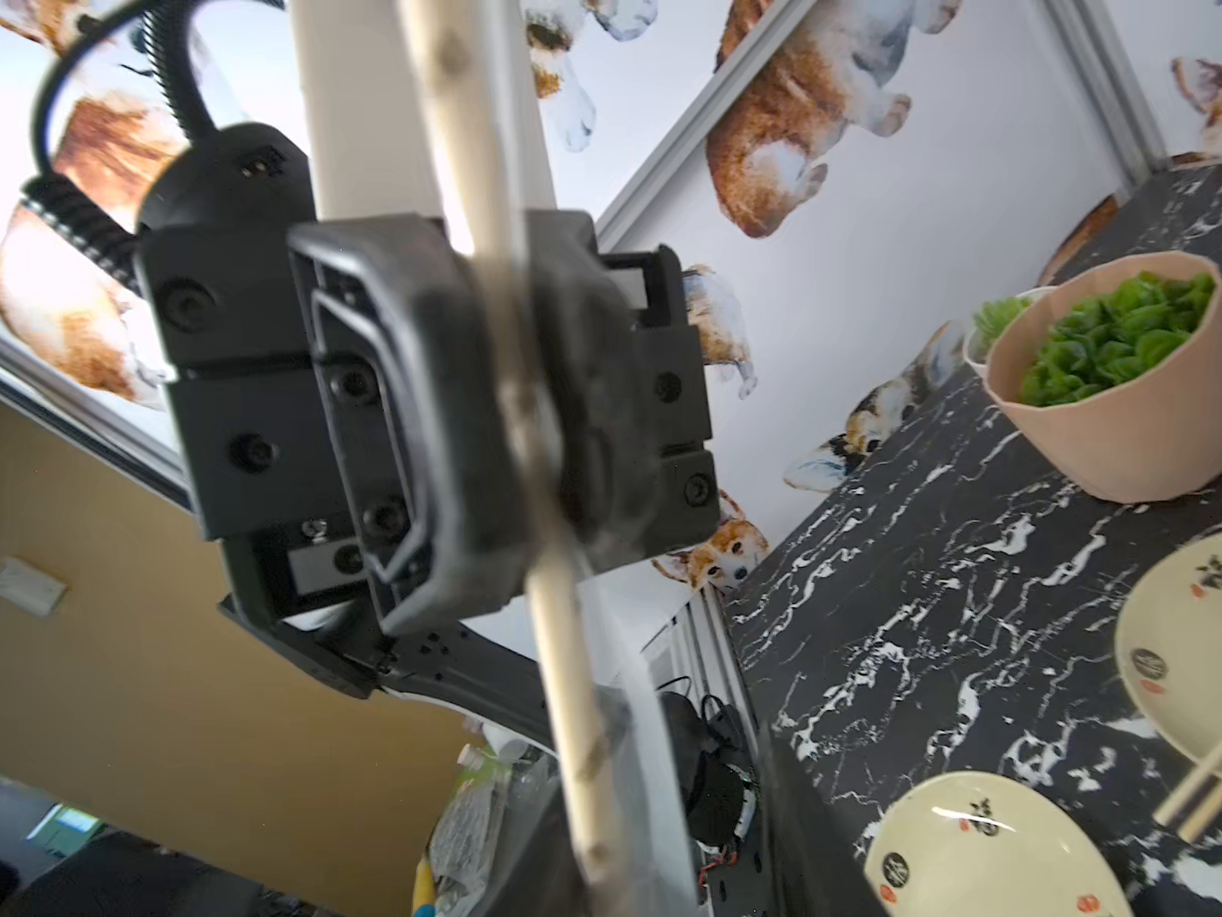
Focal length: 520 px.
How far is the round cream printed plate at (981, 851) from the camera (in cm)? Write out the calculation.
Real size ≈ 13.0 cm
Opposite edges: (871, 847), (1094, 847)
Size in the image = 1094 - 871 = 223 px
Distance from the camera = focal length × real size / size in the image = 520 × 13.0 / 223 = 30.3 cm
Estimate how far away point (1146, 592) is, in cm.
32.8
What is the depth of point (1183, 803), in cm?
25.6
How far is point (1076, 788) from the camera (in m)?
0.31
